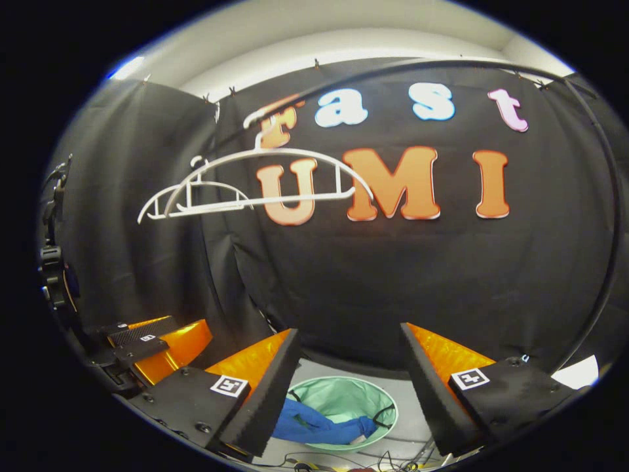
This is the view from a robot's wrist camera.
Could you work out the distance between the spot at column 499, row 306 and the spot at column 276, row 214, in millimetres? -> Around 1251 mm.
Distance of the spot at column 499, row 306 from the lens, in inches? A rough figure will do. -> Around 26 in.
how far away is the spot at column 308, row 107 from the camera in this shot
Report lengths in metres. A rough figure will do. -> About 0.85 m from the camera.
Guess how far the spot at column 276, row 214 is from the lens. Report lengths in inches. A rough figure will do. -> I'd say 43 in.
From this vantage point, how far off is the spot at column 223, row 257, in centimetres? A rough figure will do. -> Depth: 117 cm.
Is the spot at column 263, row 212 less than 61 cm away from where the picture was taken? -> No.
